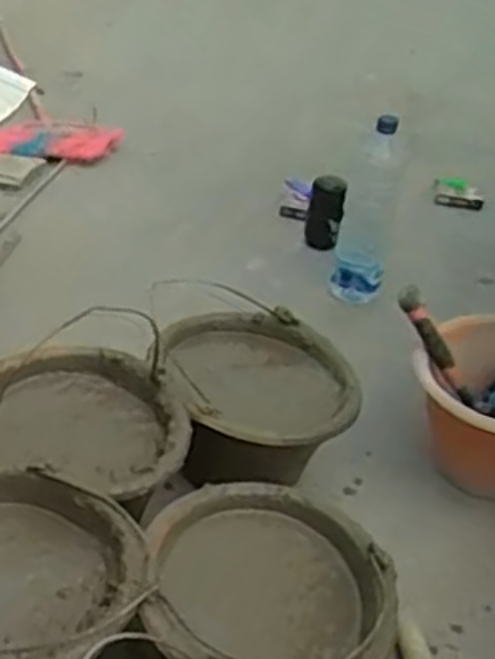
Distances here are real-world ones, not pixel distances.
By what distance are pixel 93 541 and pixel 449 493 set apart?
0.53 m

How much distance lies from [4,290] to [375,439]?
62.8 centimetres

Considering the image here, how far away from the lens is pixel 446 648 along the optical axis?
998mm

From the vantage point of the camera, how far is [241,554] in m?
0.95

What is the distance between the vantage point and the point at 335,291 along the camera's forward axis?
1565 millimetres

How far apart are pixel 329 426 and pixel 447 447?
0.27 metres

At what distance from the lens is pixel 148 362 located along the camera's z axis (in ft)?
3.49

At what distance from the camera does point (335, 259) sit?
1549 millimetres

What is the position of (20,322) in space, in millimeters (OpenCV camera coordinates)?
(-350, -11, 1382)

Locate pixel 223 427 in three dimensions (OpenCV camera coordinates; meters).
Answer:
(-0.028, 0.111, 1.023)

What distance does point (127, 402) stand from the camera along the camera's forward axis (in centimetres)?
107.3

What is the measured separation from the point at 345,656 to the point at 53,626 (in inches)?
10.16

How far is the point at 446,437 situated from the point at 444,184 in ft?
2.53

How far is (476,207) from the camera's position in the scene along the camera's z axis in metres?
1.91

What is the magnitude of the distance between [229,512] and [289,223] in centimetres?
89.0

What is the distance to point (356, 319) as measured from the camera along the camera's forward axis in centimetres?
148.3

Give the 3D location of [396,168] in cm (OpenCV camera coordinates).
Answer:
(22.3, -24.2, 141.7)

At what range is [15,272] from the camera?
1508 mm
